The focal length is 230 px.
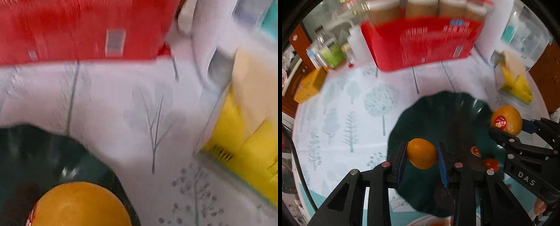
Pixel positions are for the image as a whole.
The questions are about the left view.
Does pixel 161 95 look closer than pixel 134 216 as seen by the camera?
No

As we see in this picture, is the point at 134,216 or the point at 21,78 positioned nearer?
the point at 134,216

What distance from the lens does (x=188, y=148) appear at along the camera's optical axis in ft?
0.822

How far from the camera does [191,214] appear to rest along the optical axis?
8.19 inches

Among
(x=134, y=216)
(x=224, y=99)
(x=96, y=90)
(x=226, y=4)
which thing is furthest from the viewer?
(x=96, y=90)

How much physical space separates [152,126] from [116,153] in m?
0.055

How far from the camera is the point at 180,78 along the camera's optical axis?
315 millimetres

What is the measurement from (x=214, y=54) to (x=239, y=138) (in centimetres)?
10.7

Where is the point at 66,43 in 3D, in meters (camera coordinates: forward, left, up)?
(0.258, 0.080, 0.085)

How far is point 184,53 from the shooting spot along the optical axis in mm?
352

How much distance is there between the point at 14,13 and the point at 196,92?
237 millimetres

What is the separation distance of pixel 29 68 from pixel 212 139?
0.770 feet

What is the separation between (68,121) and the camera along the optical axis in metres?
0.239

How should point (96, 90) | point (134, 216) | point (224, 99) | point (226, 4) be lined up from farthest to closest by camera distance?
point (96, 90) → point (224, 99) → point (226, 4) → point (134, 216)

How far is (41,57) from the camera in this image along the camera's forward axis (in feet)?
0.884

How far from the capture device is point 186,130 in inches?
10.41

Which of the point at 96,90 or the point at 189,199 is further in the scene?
the point at 96,90

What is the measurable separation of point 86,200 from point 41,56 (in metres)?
0.231

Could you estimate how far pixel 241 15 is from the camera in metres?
0.216

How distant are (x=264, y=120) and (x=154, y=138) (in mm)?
119

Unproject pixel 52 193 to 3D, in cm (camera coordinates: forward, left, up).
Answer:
(9.4, 3.9, -3.6)

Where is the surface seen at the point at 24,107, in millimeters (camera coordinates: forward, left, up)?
(239, 127, 10)

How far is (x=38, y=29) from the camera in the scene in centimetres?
22.7
